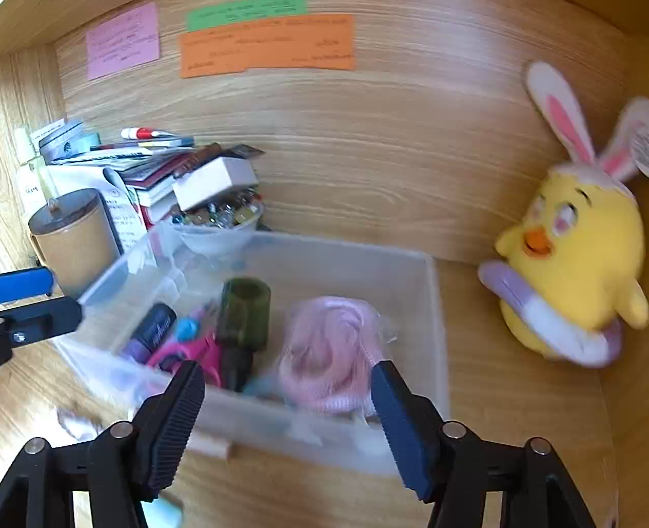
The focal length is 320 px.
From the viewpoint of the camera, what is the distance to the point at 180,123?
0.35m

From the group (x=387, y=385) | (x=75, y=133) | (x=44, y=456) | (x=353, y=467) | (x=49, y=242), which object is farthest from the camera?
(x=75, y=133)

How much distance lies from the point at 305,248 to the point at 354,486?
186 mm

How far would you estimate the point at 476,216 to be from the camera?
0.33 m

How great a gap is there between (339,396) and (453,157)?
10.45 inches

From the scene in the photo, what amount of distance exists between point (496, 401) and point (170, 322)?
0.28m

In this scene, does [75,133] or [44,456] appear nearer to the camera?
[44,456]

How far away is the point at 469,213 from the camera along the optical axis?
335 millimetres

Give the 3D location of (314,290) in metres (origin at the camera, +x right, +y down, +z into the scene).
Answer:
(-0.009, 0.025, 0.290)

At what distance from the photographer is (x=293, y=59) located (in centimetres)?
28.4

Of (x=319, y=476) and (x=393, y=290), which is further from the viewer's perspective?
(x=393, y=290)

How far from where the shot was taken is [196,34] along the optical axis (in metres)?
0.28

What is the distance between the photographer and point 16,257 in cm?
31.4

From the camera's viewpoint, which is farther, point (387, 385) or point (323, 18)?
point (323, 18)

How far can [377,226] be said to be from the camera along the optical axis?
37.2 centimetres

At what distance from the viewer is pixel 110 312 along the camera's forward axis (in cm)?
21.5

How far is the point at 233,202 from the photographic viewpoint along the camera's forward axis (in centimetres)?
33.9

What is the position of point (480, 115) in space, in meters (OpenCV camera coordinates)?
(0.163, -0.153, 0.272)

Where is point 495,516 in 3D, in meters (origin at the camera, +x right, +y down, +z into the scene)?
(0.123, 0.162, 0.139)

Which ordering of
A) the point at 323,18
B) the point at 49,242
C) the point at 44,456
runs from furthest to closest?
the point at 323,18 > the point at 49,242 > the point at 44,456

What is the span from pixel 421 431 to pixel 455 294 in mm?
277

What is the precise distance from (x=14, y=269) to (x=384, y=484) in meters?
0.55

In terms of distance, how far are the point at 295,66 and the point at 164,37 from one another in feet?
0.58
